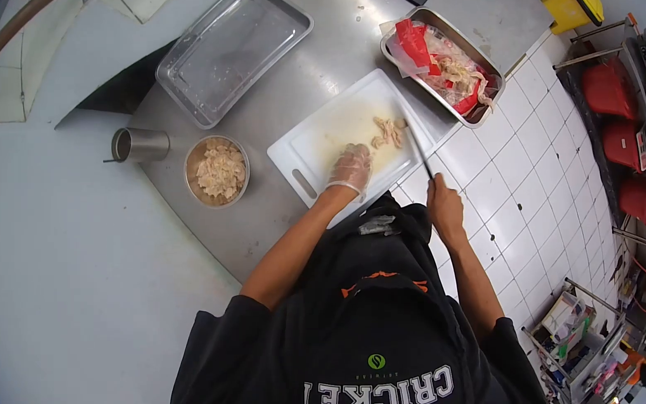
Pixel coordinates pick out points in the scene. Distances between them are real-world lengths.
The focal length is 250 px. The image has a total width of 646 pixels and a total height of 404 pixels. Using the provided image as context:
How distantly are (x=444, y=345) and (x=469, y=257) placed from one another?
0.28m

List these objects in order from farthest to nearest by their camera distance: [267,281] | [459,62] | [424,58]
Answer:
[459,62] > [424,58] > [267,281]

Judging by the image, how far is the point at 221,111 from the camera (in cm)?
58.3

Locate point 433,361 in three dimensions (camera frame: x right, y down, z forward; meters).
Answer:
(0.101, 0.146, 0.182)

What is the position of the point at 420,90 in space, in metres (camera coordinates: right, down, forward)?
(0.245, -0.282, 0.564)

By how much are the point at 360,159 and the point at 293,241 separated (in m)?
0.22

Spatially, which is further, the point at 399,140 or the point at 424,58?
the point at 399,140

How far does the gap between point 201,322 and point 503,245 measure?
1.88 m

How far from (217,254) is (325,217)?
0.39m

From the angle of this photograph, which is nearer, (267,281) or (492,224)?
(267,281)

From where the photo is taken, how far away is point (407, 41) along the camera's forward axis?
0.47m

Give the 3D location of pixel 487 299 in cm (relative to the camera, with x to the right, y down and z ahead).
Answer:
(30.4, 18.0, 37.0)

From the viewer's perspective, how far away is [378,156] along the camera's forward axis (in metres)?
0.58

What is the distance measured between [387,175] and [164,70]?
2.232ft

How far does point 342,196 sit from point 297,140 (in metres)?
0.19

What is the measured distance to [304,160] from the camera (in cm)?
59.6

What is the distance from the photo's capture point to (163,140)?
0.60 metres

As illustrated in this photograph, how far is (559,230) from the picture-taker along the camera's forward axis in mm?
1401

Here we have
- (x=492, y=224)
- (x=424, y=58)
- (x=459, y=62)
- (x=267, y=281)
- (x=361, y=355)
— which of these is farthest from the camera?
(x=492, y=224)

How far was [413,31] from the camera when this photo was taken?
1.546 ft

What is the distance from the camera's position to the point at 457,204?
0.49 metres

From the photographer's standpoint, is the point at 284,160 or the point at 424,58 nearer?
the point at 424,58

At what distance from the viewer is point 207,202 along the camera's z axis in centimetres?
59.7
